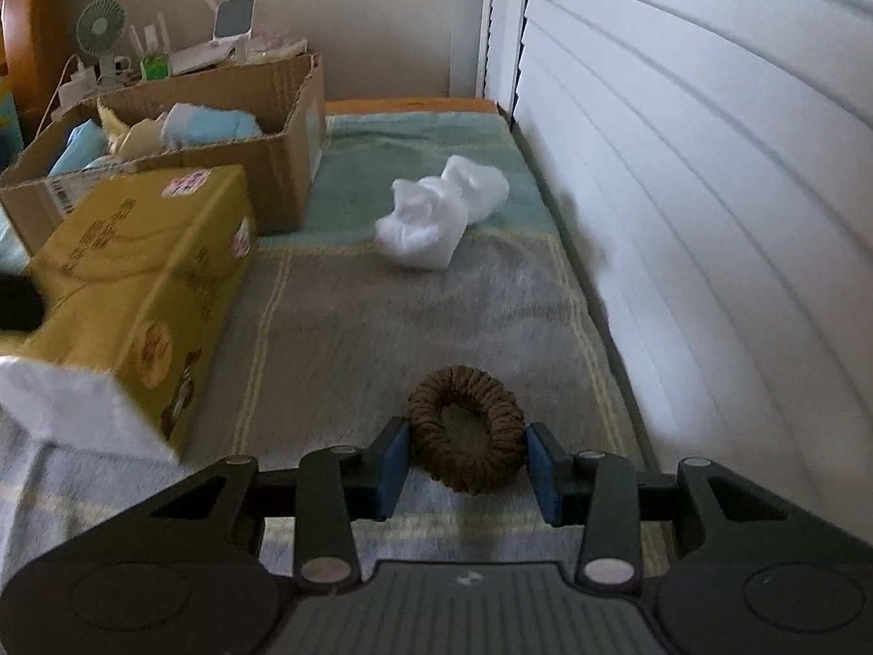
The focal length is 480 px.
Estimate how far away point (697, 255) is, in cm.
15.4
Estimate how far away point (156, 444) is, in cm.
14.3
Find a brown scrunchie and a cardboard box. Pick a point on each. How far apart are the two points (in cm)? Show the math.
Brown scrunchie: pixel (469, 388), depth ≈ 15.6 cm
Cardboard box: pixel (283, 94), depth ≈ 31.8 cm
Gap across the image ≈ 24.0 cm
Depth gap = 31.8 − 15.6 = 16.2 cm
Straight-line distance = √(gap across the image² + depth gap²) = √(24.0² + 16.2²) = 29.0 cm
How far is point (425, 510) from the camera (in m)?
0.15
